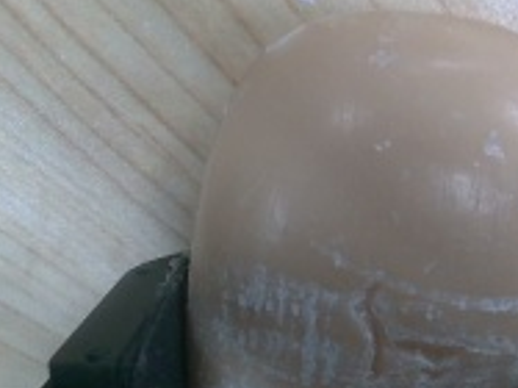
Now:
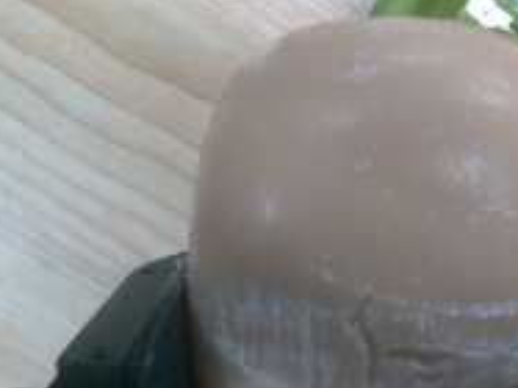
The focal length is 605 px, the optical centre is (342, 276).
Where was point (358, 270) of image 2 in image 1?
moved
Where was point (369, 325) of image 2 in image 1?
moved
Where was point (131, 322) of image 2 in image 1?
on the gripper
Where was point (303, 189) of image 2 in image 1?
moved
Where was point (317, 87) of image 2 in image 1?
moved
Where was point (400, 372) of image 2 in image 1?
moved
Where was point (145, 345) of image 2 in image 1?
on the gripper
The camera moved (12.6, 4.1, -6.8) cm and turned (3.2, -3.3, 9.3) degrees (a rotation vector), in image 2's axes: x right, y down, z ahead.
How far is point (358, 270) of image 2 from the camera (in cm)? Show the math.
Same point in image 1: it moved, so can't triangulate
Estimated depth ≈ 7.0 cm
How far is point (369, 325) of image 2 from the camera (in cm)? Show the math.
Same point in image 1: it moved, so can't triangulate
Estimated depth ≈ 7.2 cm
